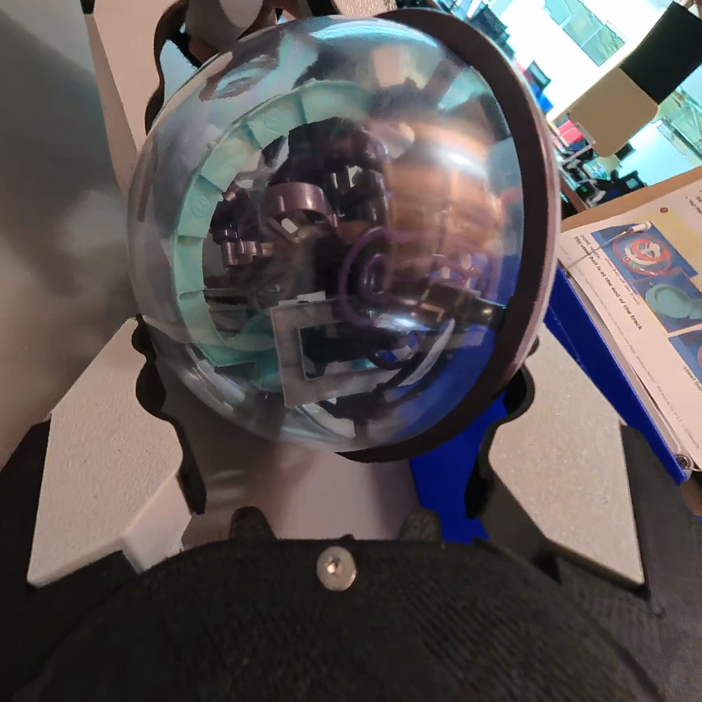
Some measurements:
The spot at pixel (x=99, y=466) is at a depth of 7cm.
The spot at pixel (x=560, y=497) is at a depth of 7cm.
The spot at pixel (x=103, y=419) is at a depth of 8cm.
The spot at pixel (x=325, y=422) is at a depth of 11cm.
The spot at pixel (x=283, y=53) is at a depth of 9cm.
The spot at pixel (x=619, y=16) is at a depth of 436cm.
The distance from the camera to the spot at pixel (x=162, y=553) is 7cm.
